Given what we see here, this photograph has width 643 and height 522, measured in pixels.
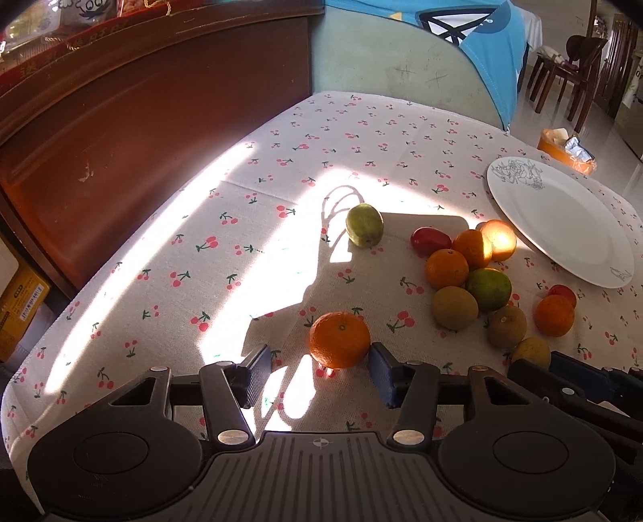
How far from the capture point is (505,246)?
0.654ft

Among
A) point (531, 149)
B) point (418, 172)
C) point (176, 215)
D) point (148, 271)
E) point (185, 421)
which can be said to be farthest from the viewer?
point (531, 149)

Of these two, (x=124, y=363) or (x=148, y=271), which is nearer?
(x=124, y=363)

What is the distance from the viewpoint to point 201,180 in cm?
27.1

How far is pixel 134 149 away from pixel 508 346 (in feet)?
1.060

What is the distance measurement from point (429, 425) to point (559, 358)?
0.146 m

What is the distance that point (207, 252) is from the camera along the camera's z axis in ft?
0.718

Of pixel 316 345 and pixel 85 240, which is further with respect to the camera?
pixel 85 240

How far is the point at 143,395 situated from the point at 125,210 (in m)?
0.210

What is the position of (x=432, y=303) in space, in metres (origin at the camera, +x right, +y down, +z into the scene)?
(0.069, 0.015, 0.181)

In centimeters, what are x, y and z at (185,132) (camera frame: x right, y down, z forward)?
(-13.6, -14.5, 24.9)

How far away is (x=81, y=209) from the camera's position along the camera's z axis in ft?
0.588

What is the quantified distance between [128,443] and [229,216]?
0.701ft

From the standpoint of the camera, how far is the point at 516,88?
0.305 m

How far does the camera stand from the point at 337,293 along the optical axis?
0.651 ft

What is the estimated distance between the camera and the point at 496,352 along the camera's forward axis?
0.561 feet

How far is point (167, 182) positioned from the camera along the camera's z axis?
256 millimetres
